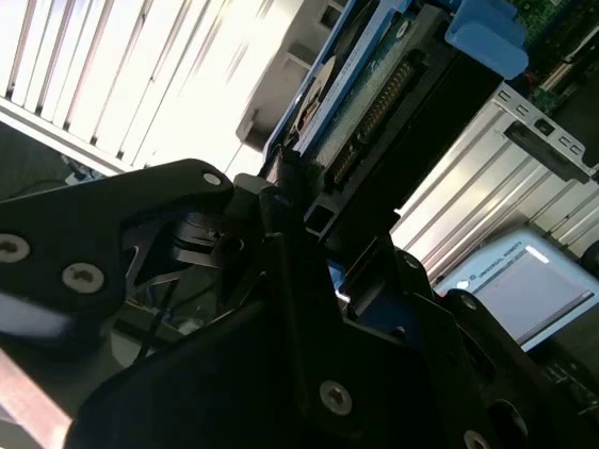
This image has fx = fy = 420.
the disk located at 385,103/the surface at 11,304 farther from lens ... the disk located at 385,103
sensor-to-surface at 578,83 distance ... 20 in
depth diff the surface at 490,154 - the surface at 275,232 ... 19 in
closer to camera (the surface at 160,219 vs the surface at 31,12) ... the surface at 160,219
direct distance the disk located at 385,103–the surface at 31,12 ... 22 in
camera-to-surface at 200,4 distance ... 19 in
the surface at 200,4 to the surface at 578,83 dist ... 18 in
